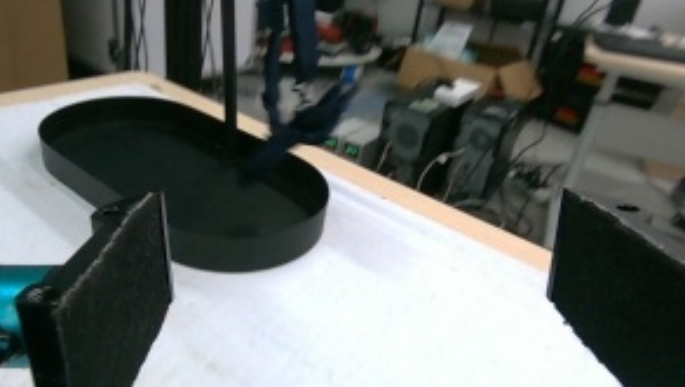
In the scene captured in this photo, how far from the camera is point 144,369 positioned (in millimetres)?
270

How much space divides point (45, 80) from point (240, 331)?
182.4 cm

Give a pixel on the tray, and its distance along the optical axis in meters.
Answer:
(163, 151), 0.494 meters

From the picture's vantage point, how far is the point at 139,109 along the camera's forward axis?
0.54 meters

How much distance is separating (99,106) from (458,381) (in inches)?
16.97

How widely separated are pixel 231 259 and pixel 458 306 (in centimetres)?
16.1

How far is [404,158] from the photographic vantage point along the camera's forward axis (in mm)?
1715

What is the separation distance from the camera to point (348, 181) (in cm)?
49.9

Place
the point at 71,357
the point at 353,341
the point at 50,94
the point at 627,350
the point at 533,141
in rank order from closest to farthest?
the point at 71,357
the point at 627,350
the point at 353,341
the point at 50,94
the point at 533,141

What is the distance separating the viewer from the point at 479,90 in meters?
1.88

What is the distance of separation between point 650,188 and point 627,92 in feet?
1.46

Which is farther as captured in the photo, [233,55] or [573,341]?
[233,55]

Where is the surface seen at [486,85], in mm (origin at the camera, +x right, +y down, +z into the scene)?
(702, -530, 2568)

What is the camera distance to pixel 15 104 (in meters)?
0.57

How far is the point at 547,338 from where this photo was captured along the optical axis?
34.4 centimetres

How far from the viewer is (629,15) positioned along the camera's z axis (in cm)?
162.5

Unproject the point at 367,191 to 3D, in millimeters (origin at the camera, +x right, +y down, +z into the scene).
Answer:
(22, -2, 488)

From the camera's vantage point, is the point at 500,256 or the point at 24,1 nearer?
the point at 500,256
